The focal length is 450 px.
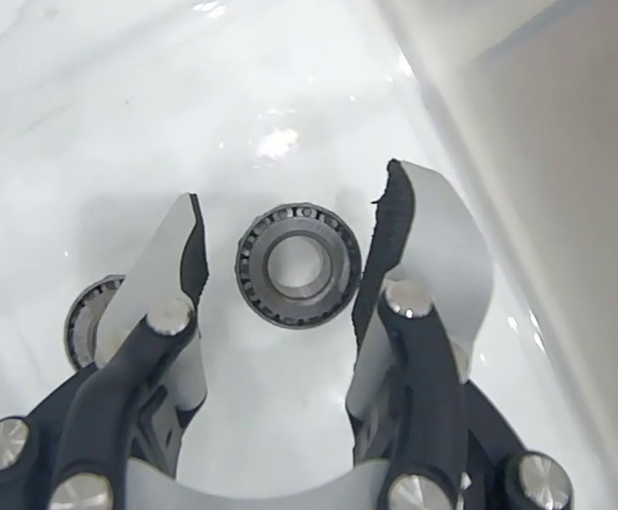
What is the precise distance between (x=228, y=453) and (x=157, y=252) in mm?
89

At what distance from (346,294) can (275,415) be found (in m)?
0.05

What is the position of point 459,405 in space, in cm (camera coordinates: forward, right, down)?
(7.6, 2.3, 2.4)

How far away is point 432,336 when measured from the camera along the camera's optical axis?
85 millimetres

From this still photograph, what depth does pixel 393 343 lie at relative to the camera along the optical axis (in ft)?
0.28

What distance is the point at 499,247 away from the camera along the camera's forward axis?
0.515ft

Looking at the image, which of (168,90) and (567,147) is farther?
(168,90)

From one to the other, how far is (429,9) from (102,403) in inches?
5.16

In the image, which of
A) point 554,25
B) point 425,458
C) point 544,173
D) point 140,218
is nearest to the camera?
point 425,458

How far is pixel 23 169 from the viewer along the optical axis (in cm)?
14.0

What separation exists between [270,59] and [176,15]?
34 mm

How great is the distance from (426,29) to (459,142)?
3.8cm

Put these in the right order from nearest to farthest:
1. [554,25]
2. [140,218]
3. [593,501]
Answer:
[554,25] → [140,218] → [593,501]

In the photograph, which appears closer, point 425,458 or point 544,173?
point 425,458

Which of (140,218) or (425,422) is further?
(140,218)

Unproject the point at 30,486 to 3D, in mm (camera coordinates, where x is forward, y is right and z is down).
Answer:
(68, -42, 35)

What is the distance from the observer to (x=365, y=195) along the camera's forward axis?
0.15m

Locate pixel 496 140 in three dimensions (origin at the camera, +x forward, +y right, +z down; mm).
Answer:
(136, 56, -35)

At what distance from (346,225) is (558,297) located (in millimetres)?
74

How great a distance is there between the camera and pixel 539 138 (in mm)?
117

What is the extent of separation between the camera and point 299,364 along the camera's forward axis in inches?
6.21

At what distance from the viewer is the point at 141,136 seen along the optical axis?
14.2 centimetres

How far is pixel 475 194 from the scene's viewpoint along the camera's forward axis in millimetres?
153
